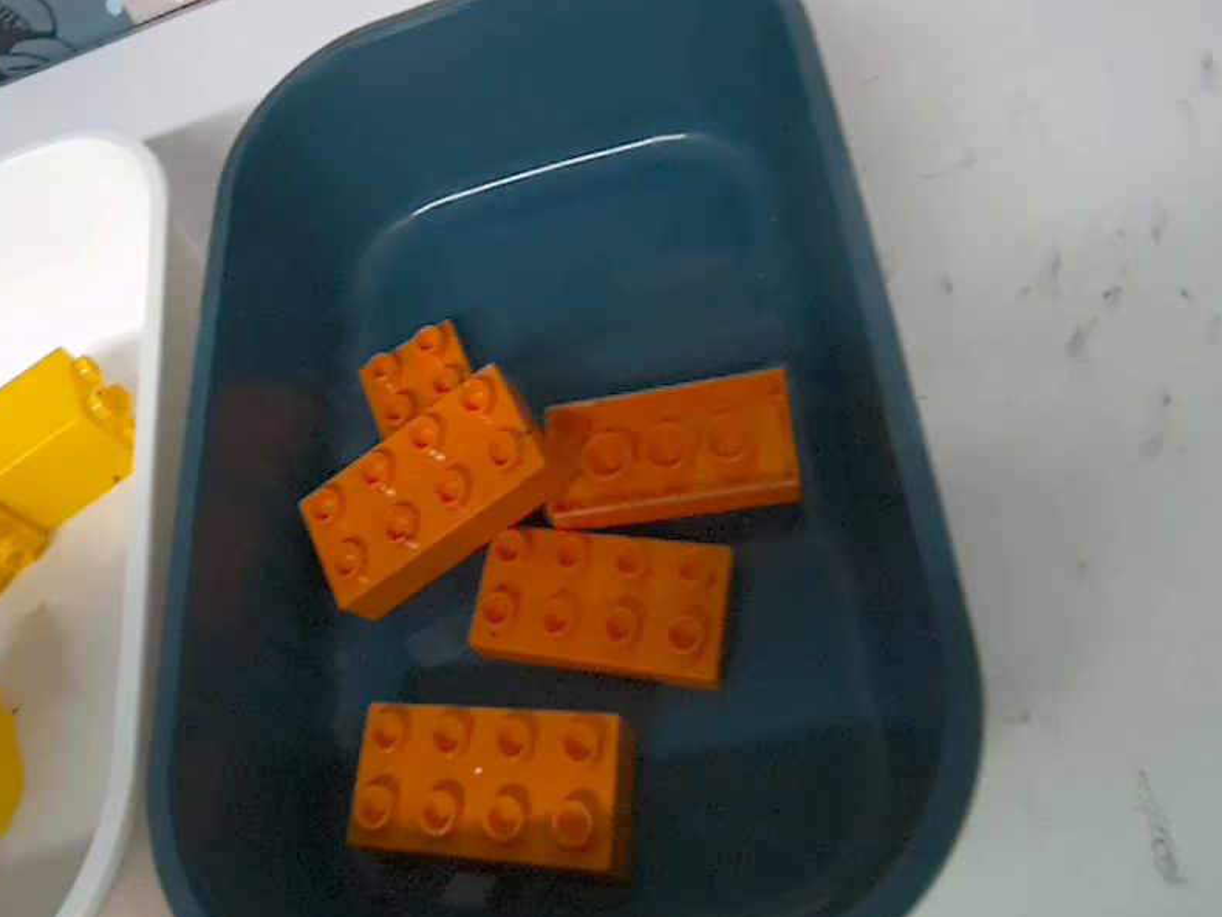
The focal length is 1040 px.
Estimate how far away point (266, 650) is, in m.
0.257
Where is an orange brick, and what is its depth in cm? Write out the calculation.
Pixel: (471, 783)
Opposite edges: (358, 766), (623, 797)
Span in the image = √((623 - 358)² + (797 - 766)²) = 267 px
True span ≈ 6.4 cm
Depth = focal length × true span / span in the image = 1040 × 6.4 / 267 = 24.9 cm
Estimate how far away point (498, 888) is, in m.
0.245
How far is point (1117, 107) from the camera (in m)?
0.290
